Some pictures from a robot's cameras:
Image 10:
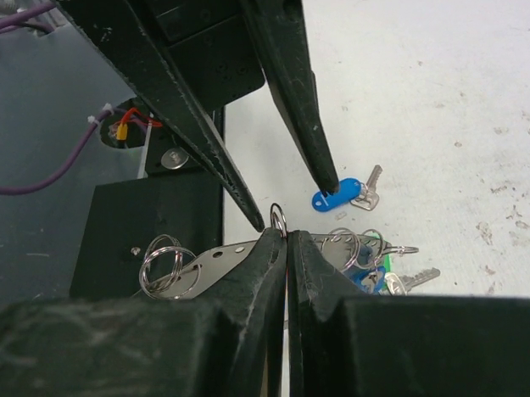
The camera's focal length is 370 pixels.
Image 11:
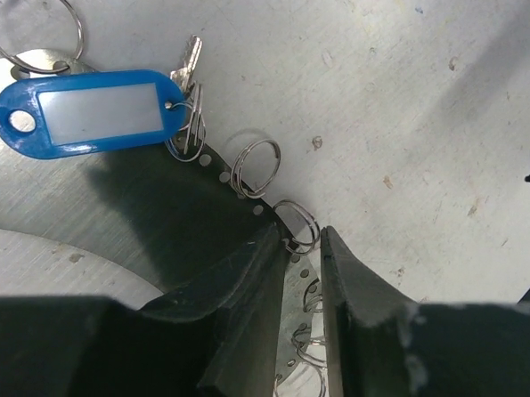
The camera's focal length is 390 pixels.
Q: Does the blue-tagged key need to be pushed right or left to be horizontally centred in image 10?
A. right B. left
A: B
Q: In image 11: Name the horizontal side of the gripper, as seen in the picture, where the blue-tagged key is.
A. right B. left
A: B
